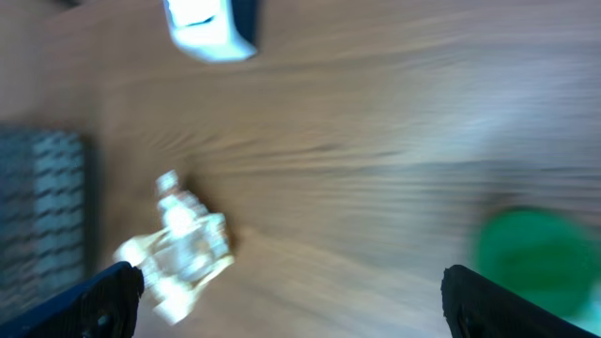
I need the approach-axis distance from the fingertips to the scanner at (208, 23). Answer in a sentence. -> Moving straight along its axis, the tool tip reaches the level of the scanner at (208, 23) after 0.31 m.
Are the jaws nearer the green lid at (531, 258) or the pouch at (179, 248)? Answer in a sentence. -> Among the green lid at (531, 258) and the pouch at (179, 248), the end effector's fingertips are closer to the green lid.
Relative to the gripper, is the scanner at (208, 23) on the left? Reply YES or NO. -> YES.
vertical offset of the scanner at (208, 23) from the tool axis in the end effector's frame? Answer in a sentence. -> The TCP, moving up or down in the tool frame to center on the scanner at (208, 23), needs to go 0.08 m up.
